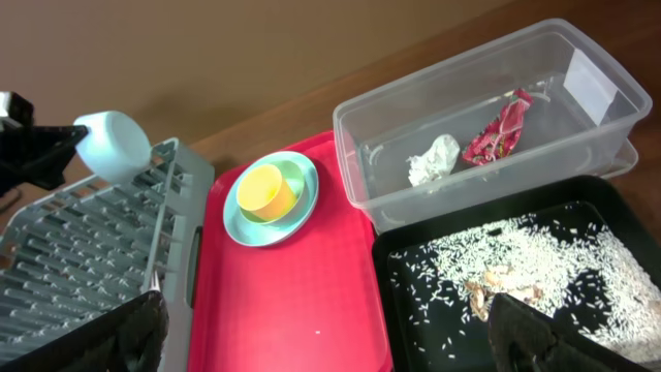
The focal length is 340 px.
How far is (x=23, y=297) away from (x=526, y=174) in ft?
2.88

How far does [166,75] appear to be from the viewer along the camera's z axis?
66.0cm

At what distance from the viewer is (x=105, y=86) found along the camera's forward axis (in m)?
0.66

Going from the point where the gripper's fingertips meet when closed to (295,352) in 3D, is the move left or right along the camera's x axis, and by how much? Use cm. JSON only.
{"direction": "left", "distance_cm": 4.0}

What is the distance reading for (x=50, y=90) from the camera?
2.152 feet

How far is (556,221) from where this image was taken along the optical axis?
38.7 cm

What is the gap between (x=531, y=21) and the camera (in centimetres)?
57.6

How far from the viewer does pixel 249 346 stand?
0.46m

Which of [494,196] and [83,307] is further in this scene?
[83,307]

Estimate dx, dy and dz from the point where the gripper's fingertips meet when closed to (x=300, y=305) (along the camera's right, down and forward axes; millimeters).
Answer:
(-37, 131, 365)

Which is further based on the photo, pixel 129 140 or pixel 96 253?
pixel 96 253

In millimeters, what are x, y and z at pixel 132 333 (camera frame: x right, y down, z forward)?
(-46, 35, 78)

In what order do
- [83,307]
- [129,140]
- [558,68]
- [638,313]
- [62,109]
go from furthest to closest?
[62,109]
[83,307]
[129,140]
[558,68]
[638,313]

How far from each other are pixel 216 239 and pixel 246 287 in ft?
0.40

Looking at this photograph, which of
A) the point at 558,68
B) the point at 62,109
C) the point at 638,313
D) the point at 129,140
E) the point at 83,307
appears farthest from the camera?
the point at 62,109

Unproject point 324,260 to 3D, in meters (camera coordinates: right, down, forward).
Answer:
(-0.004, 0.109, 0.482)

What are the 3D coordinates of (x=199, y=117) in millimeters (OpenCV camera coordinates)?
(-285, -151, 746)

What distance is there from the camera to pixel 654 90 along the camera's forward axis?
1.399 ft

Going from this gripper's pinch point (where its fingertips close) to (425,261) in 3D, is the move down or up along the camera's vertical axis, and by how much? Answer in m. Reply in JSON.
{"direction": "down", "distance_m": 0.063}

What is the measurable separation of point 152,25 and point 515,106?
60.8 centimetres

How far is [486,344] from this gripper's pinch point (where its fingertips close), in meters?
0.33

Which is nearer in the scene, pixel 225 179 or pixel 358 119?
pixel 358 119

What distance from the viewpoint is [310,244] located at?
507mm

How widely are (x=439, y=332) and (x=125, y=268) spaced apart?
0.54 m

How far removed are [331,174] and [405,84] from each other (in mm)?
186

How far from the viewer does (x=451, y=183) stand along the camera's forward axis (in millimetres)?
364

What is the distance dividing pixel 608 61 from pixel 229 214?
1.833 ft
